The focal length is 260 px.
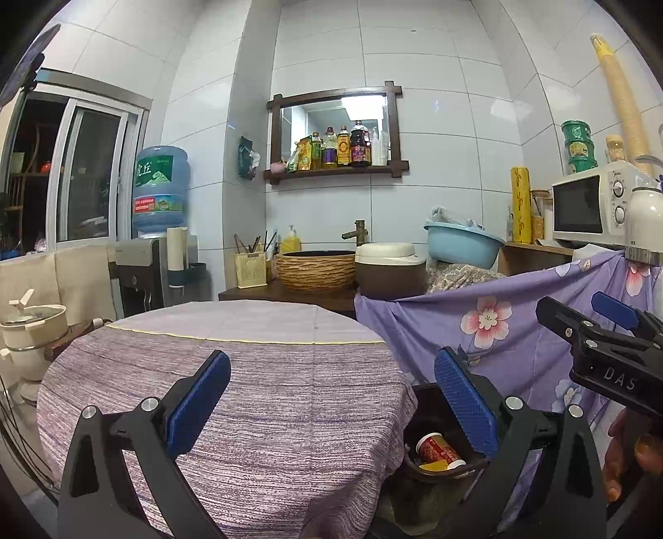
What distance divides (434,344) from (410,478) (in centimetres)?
45.7

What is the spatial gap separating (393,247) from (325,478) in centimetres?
73.8

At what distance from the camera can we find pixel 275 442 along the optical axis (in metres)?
0.247

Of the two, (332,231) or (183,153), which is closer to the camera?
(183,153)

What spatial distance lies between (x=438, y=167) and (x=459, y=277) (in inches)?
27.24

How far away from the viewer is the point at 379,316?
83.7 cm

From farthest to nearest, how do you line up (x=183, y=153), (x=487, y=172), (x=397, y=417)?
1. (x=487, y=172)
2. (x=183, y=153)
3. (x=397, y=417)

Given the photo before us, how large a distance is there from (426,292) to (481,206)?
0.682m

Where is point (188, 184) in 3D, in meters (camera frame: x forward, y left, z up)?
(1.037, 0.704, 0.457)

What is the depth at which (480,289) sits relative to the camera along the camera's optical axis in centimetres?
63.3

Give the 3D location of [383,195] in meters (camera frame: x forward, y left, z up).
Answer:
(1.251, -0.263, 0.429)

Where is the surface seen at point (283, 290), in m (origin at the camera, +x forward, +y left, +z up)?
(1.061, 0.208, -0.054)

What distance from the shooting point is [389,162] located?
3.834 feet

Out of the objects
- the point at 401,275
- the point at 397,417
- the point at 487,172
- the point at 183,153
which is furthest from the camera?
the point at 487,172

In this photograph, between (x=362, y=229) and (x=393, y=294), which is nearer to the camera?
(x=393, y=294)

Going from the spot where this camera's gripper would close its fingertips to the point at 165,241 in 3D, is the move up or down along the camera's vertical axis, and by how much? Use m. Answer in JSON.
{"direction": "up", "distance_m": 0.182}

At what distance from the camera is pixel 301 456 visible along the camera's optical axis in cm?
22.8

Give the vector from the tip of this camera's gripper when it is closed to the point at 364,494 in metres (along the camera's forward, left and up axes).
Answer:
(0.071, -0.035, -0.201)

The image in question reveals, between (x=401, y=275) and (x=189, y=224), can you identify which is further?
(x=189, y=224)

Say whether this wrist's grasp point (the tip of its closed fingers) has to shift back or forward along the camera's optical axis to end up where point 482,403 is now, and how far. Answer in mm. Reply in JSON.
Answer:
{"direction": "back", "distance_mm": 59}

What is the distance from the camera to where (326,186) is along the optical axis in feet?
4.289

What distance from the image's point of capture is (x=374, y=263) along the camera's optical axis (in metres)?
0.832

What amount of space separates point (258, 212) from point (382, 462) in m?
1.294

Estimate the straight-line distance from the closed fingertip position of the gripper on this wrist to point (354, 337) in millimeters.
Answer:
447

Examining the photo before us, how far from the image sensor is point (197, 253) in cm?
108.4

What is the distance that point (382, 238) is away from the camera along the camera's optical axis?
1.287 m

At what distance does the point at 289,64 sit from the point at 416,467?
198.7 centimetres
